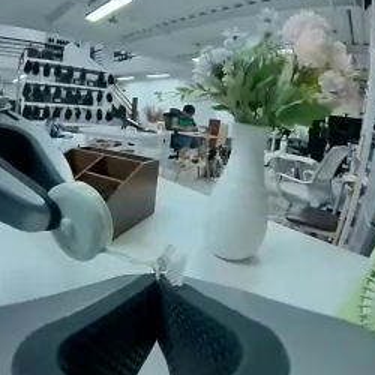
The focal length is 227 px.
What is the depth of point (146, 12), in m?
3.733
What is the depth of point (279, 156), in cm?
222.0
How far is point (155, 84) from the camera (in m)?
4.617
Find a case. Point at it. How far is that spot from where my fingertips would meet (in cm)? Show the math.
Where the fingertips would meet: at (145, 273), depth ≈ 10.7 cm
Case: at (78, 219), depth ≈ 12.6 cm
Ahead = object depth − fingertip depth = 12.6 − 10.7 = 1.9 cm
Right of the fingertips ≈ -4.0 cm
Down from the fingertips ≈ -2.2 cm
Total distance = √(ahead² + right² + down²) = √(1.9² + (-4.0)² + (-2.2)²) = 4.9 cm
